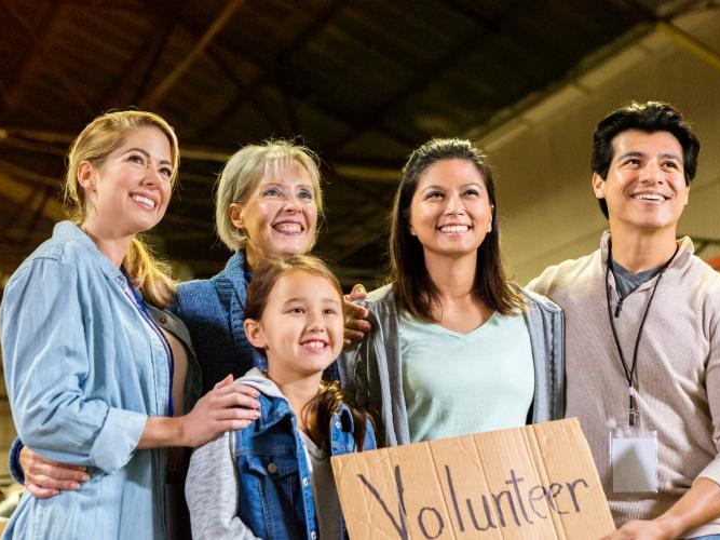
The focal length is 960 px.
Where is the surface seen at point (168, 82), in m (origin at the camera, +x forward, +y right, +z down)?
(9.09, -1.81, -1.77)

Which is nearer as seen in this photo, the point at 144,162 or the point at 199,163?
the point at 144,162

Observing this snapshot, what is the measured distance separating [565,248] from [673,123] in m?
6.57

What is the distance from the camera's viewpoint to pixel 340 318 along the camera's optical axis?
6.26ft

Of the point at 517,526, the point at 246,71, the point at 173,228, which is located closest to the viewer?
the point at 517,526

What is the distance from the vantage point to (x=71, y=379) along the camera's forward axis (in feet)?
5.53

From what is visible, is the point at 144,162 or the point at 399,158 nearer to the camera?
the point at 144,162

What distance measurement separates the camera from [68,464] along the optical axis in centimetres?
174

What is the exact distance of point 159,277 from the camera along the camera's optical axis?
2.13 m

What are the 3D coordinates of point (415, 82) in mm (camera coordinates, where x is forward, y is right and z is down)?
(8474, 487, -1657)

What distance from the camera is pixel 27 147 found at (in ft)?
32.9

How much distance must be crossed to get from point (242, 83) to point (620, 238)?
7.21 m

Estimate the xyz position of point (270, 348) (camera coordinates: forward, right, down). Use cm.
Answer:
(190, -18, 16)

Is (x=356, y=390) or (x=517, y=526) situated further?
(x=356, y=390)

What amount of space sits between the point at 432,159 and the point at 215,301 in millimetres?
593

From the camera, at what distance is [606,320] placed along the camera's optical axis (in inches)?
83.3

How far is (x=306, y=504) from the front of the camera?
5.56 feet

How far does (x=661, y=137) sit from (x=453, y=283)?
1.86ft

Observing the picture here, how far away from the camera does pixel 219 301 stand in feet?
7.07

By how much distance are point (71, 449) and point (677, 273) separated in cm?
131

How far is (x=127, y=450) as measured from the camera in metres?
1.71

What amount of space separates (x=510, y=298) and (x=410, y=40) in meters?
6.02

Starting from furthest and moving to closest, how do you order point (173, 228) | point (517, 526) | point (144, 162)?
point (173, 228) > point (144, 162) > point (517, 526)
